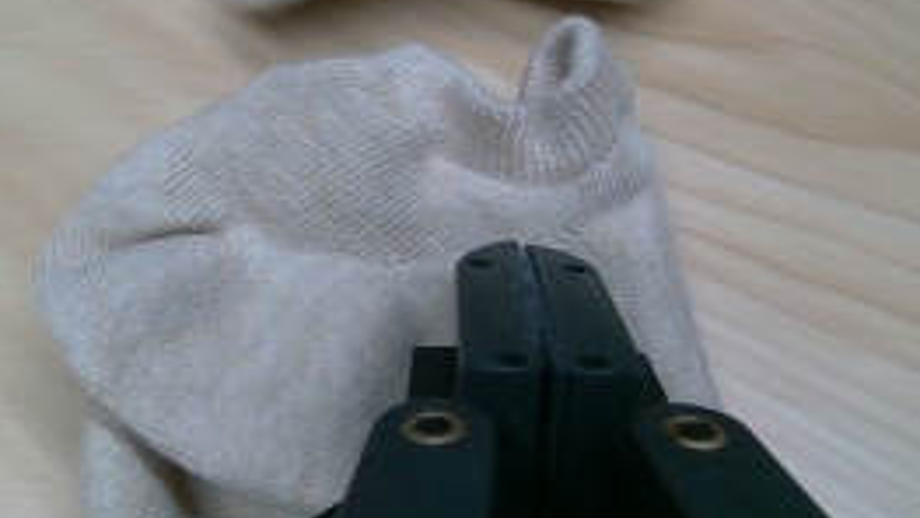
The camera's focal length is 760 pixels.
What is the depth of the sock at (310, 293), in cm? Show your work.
True size ≈ 8.3 cm
Edge pixels: (67, 359), (662, 200)
Apparent size = √((662 − 67)² + (359 − 200)²) = 616 px
Distance from the camera = focal length × true size ÷ apparent size = 760 × 8.3 ÷ 616 = 10.2 cm
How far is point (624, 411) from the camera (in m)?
0.074
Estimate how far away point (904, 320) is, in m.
0.122
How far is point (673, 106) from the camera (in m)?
0.140
